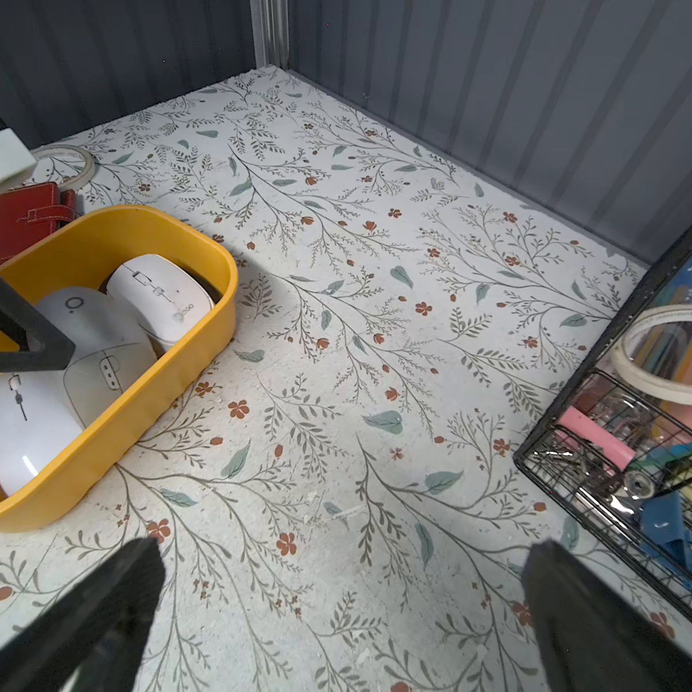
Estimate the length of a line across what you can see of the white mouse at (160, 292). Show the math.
Physical size: about 5.1 cm
Endpoints: (135, 316), (184, 271)
Size in the image = sqrt((184 - 135)^2 + (316 - 271)^2) = 67 px
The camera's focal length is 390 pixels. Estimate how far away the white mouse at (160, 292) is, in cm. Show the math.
Depth = focal length * physical size / size in the image = 390 * 5.1 / 67 = 29.7 cm
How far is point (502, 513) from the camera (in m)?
0.286
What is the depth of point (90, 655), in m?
0.066
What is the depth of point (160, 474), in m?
0.284
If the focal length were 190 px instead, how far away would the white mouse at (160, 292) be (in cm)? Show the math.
Depth = focal length * physical size / size in the image = 190 * 5.1 / 67 = 14.5 cm
